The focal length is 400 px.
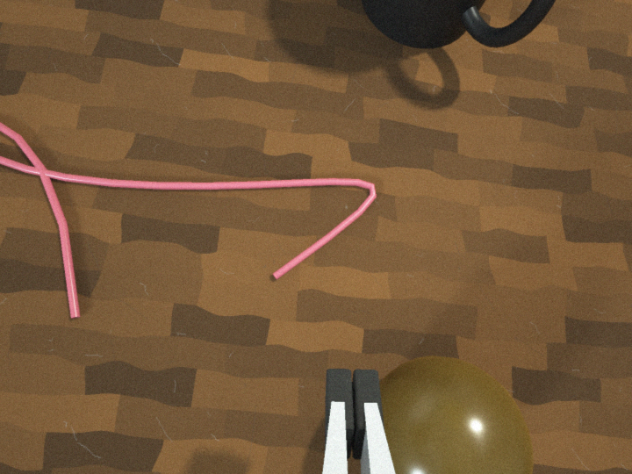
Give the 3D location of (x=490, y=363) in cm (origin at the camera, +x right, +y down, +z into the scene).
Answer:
(9.1, 6.7, 21.2)

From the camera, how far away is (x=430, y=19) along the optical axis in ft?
0.762

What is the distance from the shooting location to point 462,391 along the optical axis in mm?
149

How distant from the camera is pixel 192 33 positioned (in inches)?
9.45

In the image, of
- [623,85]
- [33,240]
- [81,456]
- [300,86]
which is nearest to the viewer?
[81,456]

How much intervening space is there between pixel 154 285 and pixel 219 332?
40 millimetres

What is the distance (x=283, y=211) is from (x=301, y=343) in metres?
0.070

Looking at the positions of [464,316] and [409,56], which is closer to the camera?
[464,316]

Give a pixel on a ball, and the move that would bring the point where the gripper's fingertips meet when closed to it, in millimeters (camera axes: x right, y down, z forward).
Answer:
[452,420], offset (37, 17, 13)

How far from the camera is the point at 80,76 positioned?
8.89 inches

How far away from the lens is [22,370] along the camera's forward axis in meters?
0.188

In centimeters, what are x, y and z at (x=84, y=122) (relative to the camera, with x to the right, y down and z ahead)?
(-12.6, -6.2, 22.0)

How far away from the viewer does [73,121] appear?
0.219 meters

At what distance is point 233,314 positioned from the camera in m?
0.204

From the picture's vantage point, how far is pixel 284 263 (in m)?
0.213

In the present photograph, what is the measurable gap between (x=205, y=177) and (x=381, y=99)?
11.4cm

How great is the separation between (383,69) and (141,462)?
9.72 inches

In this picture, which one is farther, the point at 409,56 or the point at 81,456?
the point at 409,56
